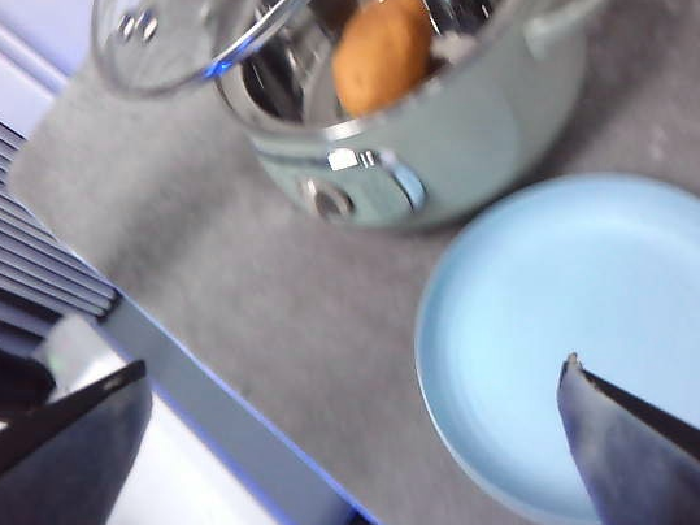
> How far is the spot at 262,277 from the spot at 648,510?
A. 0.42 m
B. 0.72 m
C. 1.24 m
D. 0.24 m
A
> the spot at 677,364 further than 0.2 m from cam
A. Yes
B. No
A
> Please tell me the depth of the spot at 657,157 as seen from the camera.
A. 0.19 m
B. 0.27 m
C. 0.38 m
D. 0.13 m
C
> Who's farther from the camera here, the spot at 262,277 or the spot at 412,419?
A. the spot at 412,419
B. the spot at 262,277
B
